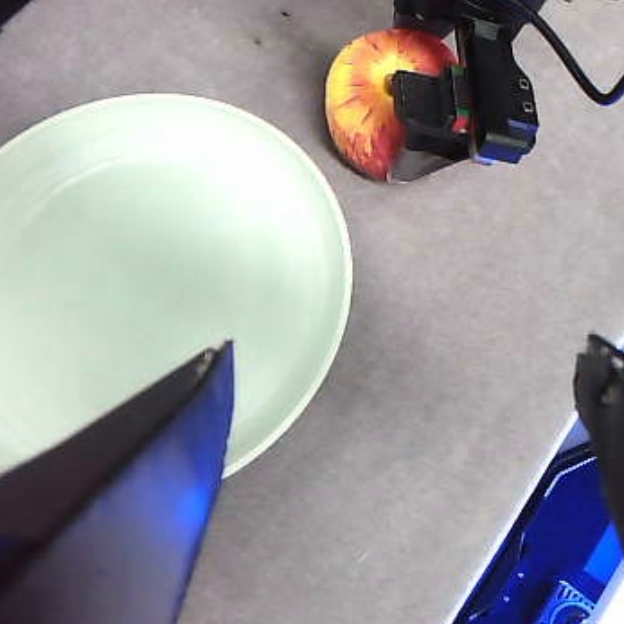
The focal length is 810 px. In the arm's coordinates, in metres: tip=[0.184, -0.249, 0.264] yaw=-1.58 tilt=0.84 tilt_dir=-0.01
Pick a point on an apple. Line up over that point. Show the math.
Apple: at (365, 128)
Going straight down, the gripper lands at: (406, 535)
Error right in the picture ≈ -0.020 m
Error up in the picture ≈ 0.171 m
Picture right, in the arm's axes = (cos(yaw), sin(yaw)) = (cos(-1.58), sin(-1.58)) = (-0.009, -1.000)
Picture up, in the arm's axes = (-sin(yaw), cos(yaw)) = (1.000, -0.009)
Move = error right × picture right + error up × picture up = -0.020 × (-0.009, -1.000) + 0.171 × (1.000, -0.009) = (0.171, 0.018) m
Target = tip + move = (0.184, -0.249) + (0.171, 0.018) = (0.355, -0.231) m
Distance to move = √(0.171² + 0.018²) = 0.172 m
Lined up before moving (within 0.02 m)? 0.172 ≥ 0.02, so no
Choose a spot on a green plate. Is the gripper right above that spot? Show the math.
Green plate: at (141, 231)
Going straight down, the gripper lands at: (406, 535)
Error right in the picture ≈ -0.136 m
Error up in the picture ≈ 0.145 m
Picture right, in the arm's axes = (cos(yaw), sin(yaw)) = (cos(-1.58), sin(-1.58)) = (-0.009, -1.000)
Picture up, in the arm's axes = (-sin(yaw), cos(yaw)) = (1.000, -0.009)
Move = error right × picture right + error up × picture up = -0.136 × (-0.009, -1.000) + 0.145 × (1.000, -0.009) = (0.146, 0.135) m
Target = tip + move = (0.184, -0.249) + (0.146, 0.135) = (0.330, -0.114) m
Distance to move = √(0.146² + 0.135²) = 0.199 m
Lined up (within 0.02 m)? 0.199 ≥ 0.02, so no
